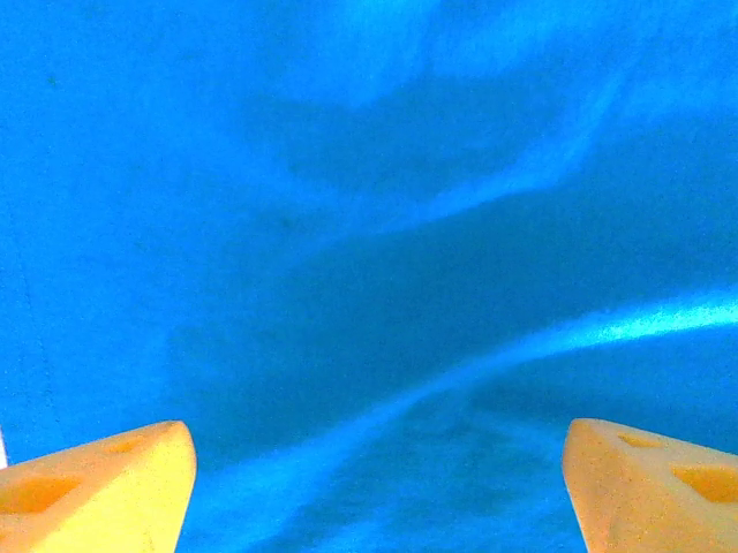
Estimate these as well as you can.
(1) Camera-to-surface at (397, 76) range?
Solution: 109 millimeters or so.
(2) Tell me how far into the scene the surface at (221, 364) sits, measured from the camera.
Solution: It's roughly 130 millimeters from the lens.
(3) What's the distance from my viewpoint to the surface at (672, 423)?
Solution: About 114 millimeters.
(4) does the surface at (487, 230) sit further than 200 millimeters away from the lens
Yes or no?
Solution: No
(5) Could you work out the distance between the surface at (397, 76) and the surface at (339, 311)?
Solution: 61 millimeters
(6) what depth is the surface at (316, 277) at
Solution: The surface at (316, 277) sits about 121 millimeters away.
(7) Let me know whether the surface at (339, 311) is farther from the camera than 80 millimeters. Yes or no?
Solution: Yes
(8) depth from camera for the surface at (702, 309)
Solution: The camera is 110 millimeters from the surface at (702, 309).
